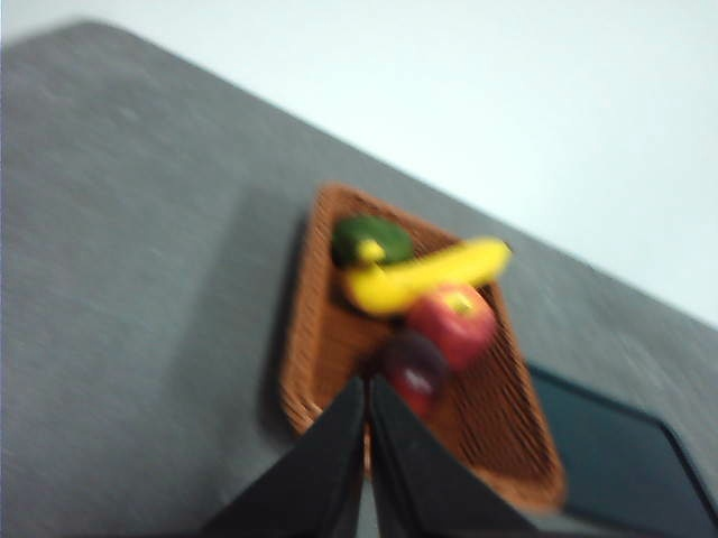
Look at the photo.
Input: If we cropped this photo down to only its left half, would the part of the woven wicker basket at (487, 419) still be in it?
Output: No
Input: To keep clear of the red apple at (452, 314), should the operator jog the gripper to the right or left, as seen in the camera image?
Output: Left
